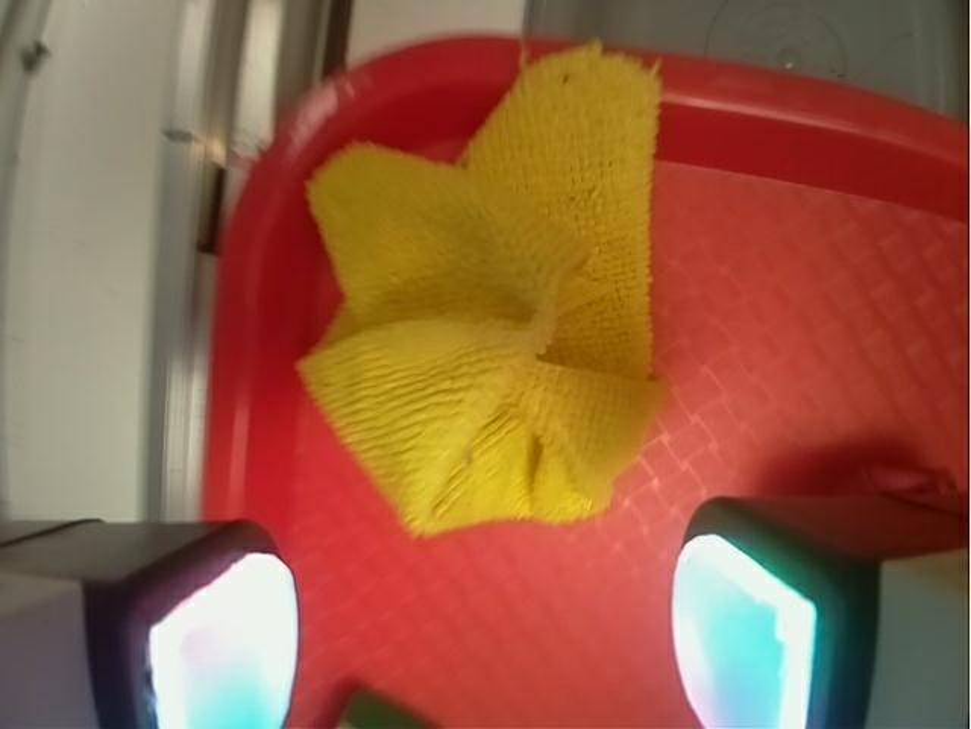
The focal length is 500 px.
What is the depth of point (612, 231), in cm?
10.5
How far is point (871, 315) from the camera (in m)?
0.117
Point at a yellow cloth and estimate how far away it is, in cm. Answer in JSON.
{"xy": [480, 368], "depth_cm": 9.2}
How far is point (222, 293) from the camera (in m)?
0.118
